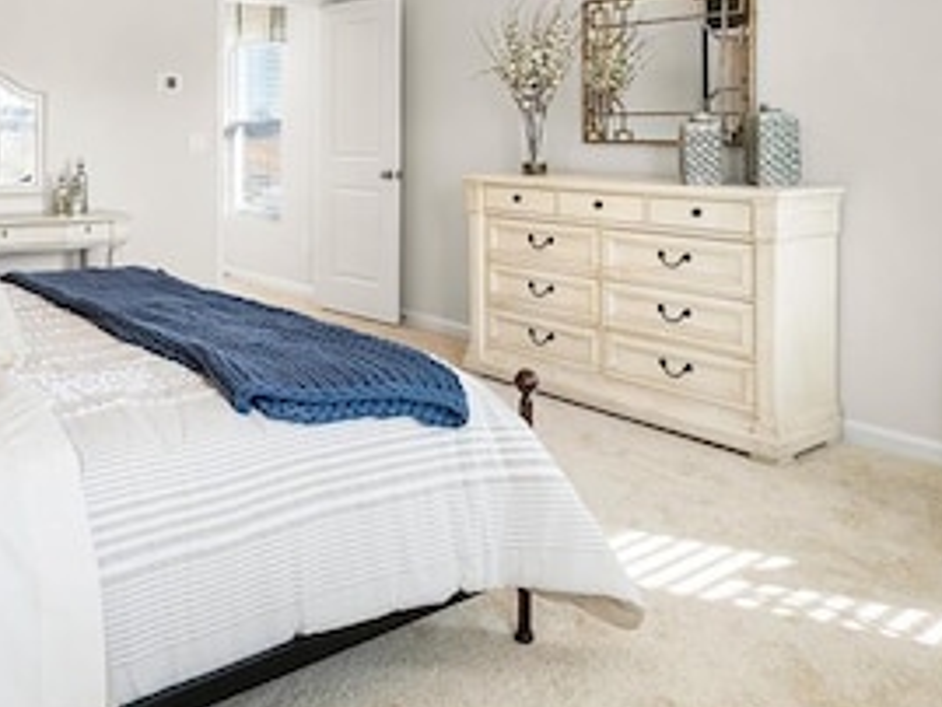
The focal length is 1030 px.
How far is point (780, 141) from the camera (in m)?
4.027
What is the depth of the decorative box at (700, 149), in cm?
420.3
